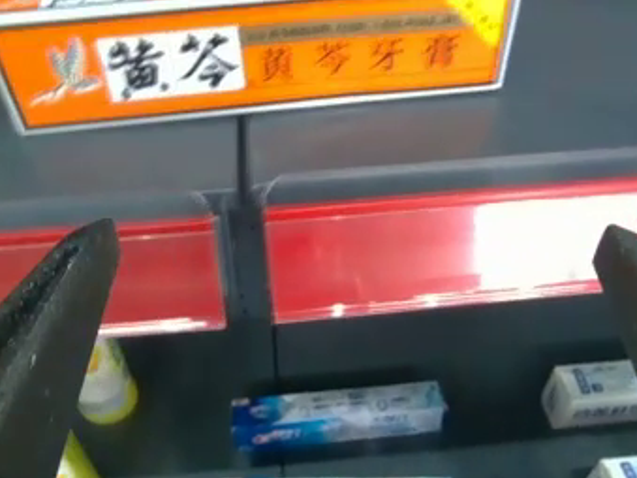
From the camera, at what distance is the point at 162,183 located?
211mm

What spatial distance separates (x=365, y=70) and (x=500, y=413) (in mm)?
486

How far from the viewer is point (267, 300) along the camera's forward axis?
22.1 cm

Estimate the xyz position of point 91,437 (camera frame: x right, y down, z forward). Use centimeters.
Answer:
(-23.1, 20.1, 60.3)

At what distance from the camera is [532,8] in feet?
1.023

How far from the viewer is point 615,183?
0.712 feet

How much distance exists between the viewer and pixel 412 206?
213 millimetres

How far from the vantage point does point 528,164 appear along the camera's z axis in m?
0.215

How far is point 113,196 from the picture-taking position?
0.669ft

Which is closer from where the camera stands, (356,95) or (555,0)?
(356,95)

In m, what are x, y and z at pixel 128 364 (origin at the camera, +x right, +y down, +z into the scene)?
(-0.209, 0.138, 0.664)

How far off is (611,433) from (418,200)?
513 mm

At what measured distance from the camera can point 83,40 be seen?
216 millimetres

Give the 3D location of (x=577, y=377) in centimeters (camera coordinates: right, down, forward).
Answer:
(25.3, 13.5, 59.2)

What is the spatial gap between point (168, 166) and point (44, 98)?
5.5cm

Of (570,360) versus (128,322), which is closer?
(128,322)

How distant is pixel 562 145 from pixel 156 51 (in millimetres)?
149

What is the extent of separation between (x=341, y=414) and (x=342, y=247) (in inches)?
15.99

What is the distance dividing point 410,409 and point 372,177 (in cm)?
42.6

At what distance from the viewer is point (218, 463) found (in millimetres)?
585

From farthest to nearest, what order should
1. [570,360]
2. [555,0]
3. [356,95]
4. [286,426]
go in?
[570,360] → [286,426] → [555,0] → [356,95]

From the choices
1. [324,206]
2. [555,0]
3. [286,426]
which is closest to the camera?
[324,206]

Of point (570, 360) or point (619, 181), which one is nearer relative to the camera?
point (619, 181)
